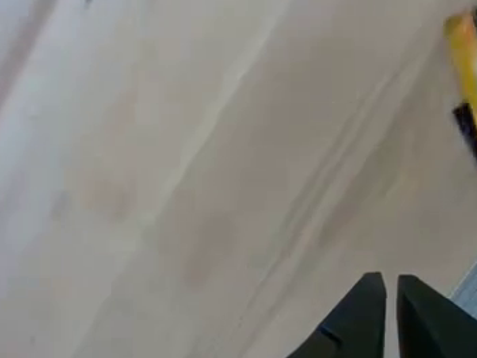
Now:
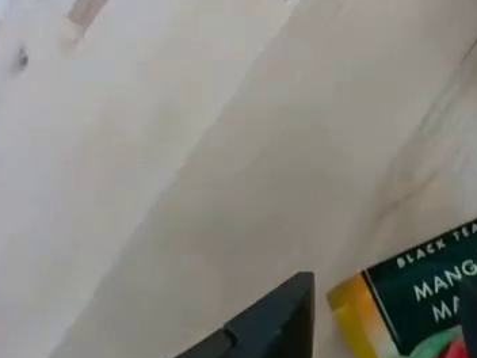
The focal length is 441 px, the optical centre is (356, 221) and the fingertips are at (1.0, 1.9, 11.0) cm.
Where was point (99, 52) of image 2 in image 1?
out of view
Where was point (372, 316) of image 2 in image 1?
[473, 41]
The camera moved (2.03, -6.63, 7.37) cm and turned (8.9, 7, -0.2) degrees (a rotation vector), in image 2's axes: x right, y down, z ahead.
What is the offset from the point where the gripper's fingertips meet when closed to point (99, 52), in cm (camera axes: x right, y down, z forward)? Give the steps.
Same point in image 1: out of view, so can't triangulate
Depth by eye ≈ 11.3 cm
Right of the camera = (x − centre x) × depth ÷ focal length = (99 − 356) × 11.3 ÷ 441 = -6.6 cm
Down from the camera = (y − centre y) × depth ÷ focal length = (52 − 221) × 11.3 ÷ 441 = -4.3 cm
From the fingertips = (right, down, depth) − fingertips = (-6.6, -4.3, 11.3) − (1.0, 1.9, 11.0) = (-7.6, -6.2, 0.3) cm
Between the fingers? no
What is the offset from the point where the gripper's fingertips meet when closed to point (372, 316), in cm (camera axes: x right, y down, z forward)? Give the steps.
Same point in image 1: (473, 41)
Lens distortion: small
Without the rotation = (473, 41) rotated by (-8.9, -7, 0.2) degrees = (413, 120)
Shift in y = 120 − 316 = -196 px
Pixels from centre = 120 − 221 = -101 px
Depth = (focal length × move down − pixels from centre × move ahead) ÷ shift = (441 × (-6.63) − (-101) × 7.37) ÷ (-196) = (-2923.83 − (-744.37)) ÷ (-196) = -2179.46 ÷ (-196) = 11.1 cm
Right of the camera = (x − centre x) × depth ÷ focal length = (372 − 356) × 11.1 ÷ 441 = 0.4 cm
Down from the camera = (y − centre y) × depth ÷ focal length = (316 − 221) × 11.1 ÷ 441 = 2.4 cm
From the fingertips = (right, down, depth) − fingertips = (0.4, 2.4, 11.1) − (1.0, 1.9, 11.0) = (-0.6, 0.5, 0.1) cm
Between the fingers? yes
